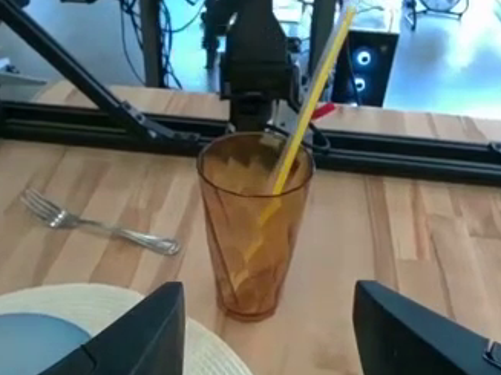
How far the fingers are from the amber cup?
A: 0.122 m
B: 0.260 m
B: 0.260 m
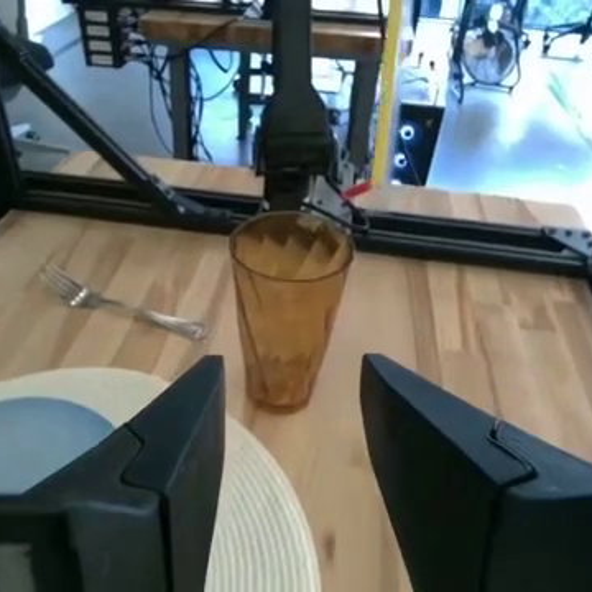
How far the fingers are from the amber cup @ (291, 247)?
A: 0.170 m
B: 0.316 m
B: 0.316 m
